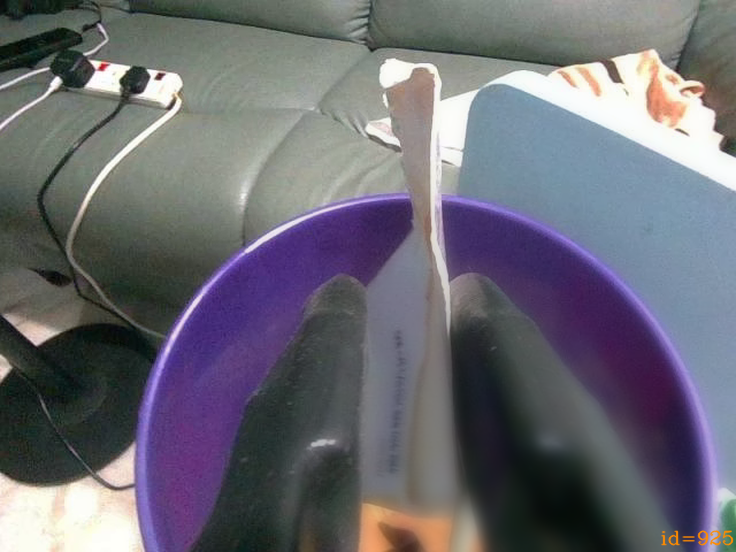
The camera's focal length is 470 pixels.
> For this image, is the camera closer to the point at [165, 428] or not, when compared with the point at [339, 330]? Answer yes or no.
No
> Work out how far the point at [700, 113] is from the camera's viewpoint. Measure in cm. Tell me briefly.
About 56.1 cm.
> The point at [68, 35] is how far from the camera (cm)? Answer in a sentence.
The depth is 84.6 cm.
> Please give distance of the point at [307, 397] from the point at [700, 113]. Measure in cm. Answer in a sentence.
They're about 67.8 cm apart.
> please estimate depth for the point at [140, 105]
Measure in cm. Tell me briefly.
Roughly 70.8 cm.
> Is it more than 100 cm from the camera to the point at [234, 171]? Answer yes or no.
No
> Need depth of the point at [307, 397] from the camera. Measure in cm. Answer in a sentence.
Its depth is about 6.2 cm.
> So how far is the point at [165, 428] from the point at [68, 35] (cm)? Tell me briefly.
Straight line: 90.0 cm.
